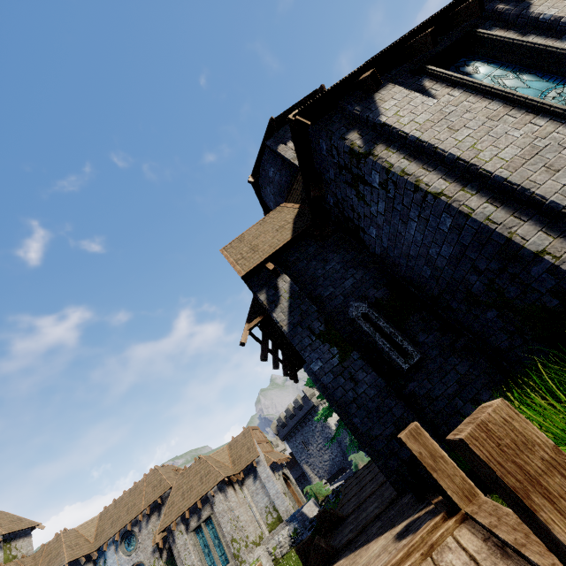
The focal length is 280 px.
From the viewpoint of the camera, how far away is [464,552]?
303cm

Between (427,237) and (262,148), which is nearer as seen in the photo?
(427,237)

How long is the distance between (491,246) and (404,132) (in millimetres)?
2357

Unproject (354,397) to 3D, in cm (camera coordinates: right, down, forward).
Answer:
(146, 235, 582)

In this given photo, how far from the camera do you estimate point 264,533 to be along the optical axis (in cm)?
2433

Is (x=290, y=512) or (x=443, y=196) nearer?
(x=443, y=196)

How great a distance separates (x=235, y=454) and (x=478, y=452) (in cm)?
3214

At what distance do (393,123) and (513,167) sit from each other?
2.02 metres

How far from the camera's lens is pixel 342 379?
6.03 meters

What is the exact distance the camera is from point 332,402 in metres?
7.19

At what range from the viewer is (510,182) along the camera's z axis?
3.87m

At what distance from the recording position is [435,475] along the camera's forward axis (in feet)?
12.5

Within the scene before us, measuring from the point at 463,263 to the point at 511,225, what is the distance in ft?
3.43

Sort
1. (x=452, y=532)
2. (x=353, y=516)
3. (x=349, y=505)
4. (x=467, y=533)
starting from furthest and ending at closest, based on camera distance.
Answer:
(x=349, y=505) → (x=353, y=516) → (x=452, y=532) → (x=467, y=533)

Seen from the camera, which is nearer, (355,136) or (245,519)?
(355,136)

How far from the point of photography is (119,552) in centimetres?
2645

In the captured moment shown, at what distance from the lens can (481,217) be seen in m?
3.95

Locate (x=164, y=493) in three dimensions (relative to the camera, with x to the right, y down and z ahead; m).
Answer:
(-11.55, 20.39, 27.47)

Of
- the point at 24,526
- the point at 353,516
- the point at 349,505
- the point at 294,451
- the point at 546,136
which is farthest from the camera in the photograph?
the point at 294,451

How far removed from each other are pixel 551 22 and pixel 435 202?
4.60 metres

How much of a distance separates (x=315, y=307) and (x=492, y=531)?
15.6 feet

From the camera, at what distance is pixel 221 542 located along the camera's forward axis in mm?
22625

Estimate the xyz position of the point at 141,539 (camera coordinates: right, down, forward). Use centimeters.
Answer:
(-1322, 2400, 2653)
